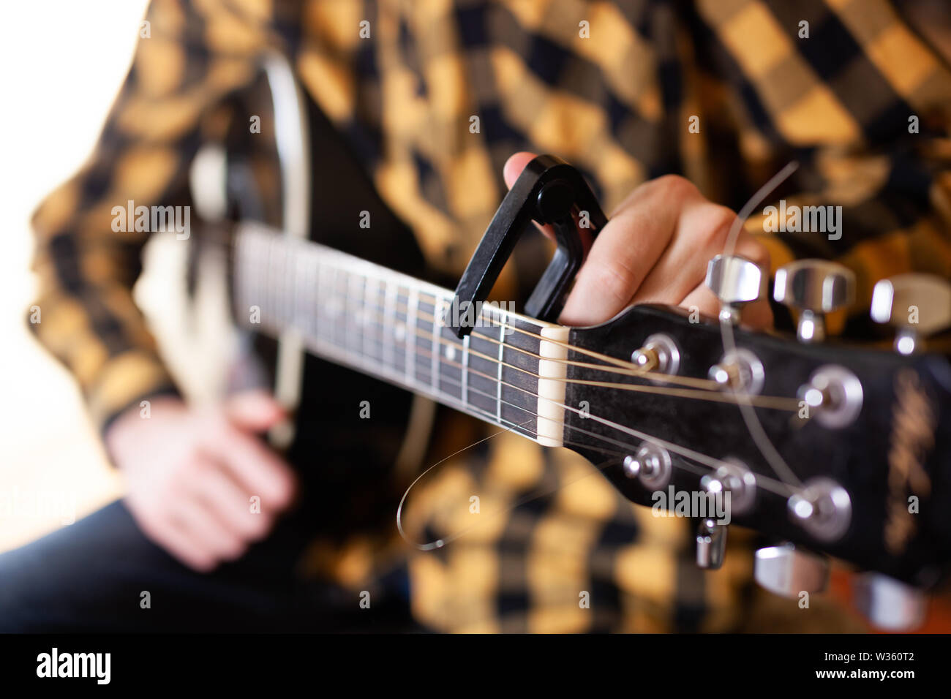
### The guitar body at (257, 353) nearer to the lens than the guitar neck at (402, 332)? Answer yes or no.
no

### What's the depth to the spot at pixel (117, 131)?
62.7 cm

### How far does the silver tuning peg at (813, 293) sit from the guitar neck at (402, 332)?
22.5 cm

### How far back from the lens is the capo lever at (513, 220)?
31.9 cm

